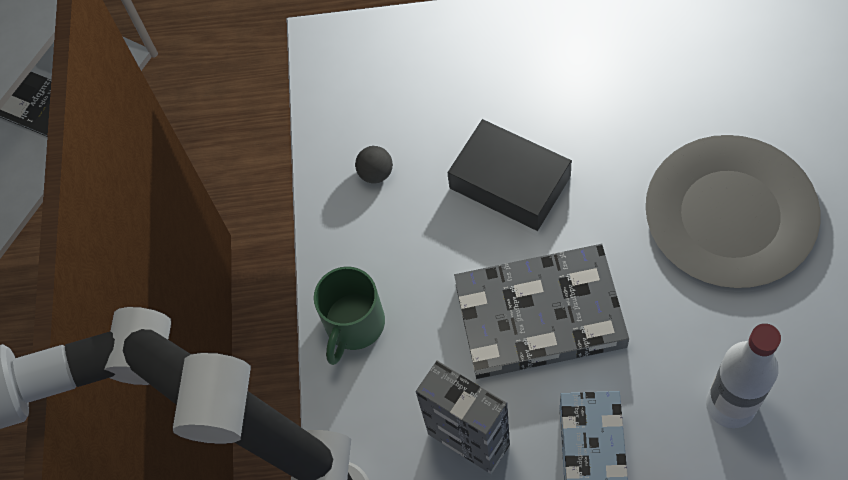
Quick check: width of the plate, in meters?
0.22 metres

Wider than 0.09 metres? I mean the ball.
no

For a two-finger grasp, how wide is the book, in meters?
0.19 metres

